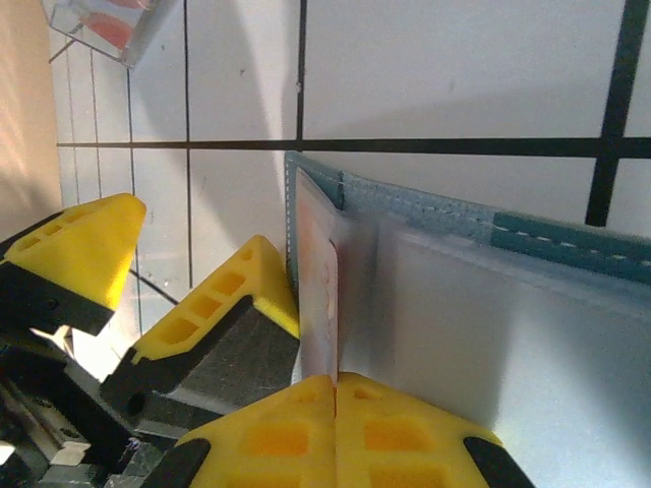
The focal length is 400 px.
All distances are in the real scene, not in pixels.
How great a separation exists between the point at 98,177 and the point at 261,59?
0.930 feet

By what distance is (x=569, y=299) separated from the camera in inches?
3.36

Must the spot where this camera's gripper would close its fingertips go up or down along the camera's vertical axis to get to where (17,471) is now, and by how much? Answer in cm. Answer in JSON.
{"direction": "down", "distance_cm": 3.7}

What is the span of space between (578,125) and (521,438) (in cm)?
7.2

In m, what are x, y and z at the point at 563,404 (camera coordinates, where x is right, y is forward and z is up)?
(0.054, 0.090, -0.035)

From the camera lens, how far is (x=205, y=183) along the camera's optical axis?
0.212m

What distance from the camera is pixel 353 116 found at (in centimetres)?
12.9

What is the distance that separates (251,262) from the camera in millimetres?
144

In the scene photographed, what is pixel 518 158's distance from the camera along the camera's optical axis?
9.2 centimetres

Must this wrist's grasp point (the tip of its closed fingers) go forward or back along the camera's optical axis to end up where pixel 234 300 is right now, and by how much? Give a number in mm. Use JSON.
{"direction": "forward", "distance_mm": 38}

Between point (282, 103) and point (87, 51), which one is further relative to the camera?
point (87, 51)

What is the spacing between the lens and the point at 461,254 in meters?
0.095

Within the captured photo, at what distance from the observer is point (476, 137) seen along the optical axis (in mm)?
99

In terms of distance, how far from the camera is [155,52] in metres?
0.245

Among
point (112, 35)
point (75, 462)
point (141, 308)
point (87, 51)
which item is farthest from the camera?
point (87, 51)

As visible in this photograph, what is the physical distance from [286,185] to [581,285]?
10.7cm

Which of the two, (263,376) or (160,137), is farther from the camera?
(160,137)

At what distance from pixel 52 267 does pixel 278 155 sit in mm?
124

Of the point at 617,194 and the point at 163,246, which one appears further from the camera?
the point at 163,246

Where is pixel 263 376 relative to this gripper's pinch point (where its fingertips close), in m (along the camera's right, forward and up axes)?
(-0.023, 0.043, -0.009)

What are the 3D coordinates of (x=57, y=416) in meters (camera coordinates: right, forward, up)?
(-0.090, 0.134, -0.057)

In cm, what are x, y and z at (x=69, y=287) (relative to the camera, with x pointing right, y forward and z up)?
(-12.7, 19.9, -1.9)

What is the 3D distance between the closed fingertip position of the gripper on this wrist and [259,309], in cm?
4.5

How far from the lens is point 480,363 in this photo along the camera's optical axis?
0.096 metres

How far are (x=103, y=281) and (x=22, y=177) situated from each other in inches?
19.22

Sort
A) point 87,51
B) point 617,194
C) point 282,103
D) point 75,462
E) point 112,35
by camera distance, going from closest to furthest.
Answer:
point 617,194
point 75,462
point 282,103
point 112,35
point 87,51
